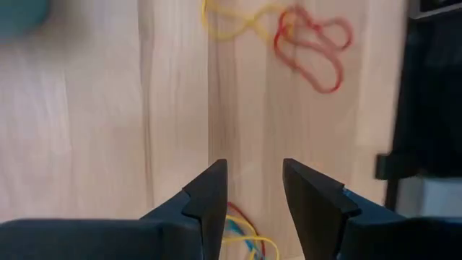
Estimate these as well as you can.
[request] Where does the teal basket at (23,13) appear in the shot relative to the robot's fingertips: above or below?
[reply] The teal basket at (23,13) appears above the robot's fingertips in the shot.
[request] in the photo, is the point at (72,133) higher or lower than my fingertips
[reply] In the photo, the point at (72,133) appears higher than the fingertips.
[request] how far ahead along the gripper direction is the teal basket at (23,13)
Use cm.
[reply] Roughly 4.1 cm ahead of the tips.
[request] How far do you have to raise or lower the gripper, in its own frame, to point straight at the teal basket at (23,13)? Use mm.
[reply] It's 73 mm up in the gripper's frame.
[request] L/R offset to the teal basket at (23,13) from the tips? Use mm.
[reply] About 122 mm left.
